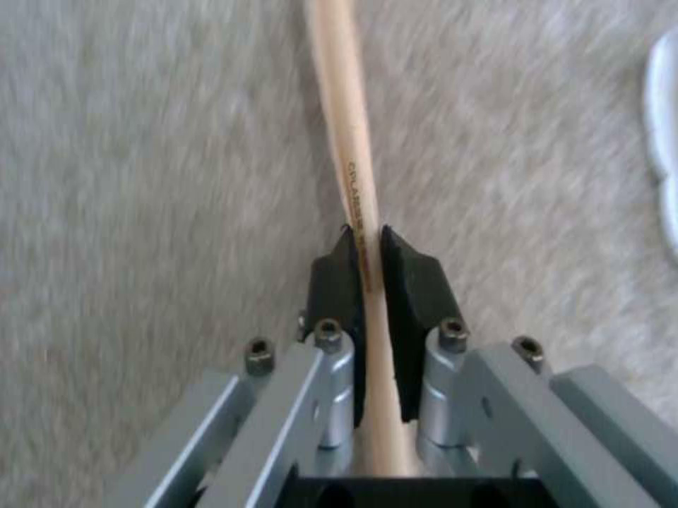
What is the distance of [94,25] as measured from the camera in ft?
0.421

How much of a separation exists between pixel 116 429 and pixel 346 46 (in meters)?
0.130

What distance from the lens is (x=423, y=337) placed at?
90mm

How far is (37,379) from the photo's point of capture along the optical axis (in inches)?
4.29

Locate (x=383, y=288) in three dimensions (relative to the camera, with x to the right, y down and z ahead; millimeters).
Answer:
(16, 10, 129)

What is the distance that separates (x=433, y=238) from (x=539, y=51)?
9.5cm

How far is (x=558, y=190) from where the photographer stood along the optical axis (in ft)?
0.509

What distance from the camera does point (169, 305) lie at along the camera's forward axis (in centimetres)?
11.9

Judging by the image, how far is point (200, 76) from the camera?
0.437 ft

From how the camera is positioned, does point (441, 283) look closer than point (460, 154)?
Yes

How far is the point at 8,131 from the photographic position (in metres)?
0.118

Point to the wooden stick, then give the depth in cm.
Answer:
(357, 190), 13.2 cm

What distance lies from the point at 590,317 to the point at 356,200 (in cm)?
11.2

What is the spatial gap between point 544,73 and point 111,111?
0.189 metres

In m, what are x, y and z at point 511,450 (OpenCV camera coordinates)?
(0.034, 0.029, 0.066)

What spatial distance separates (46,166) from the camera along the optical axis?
11.8 centimetres
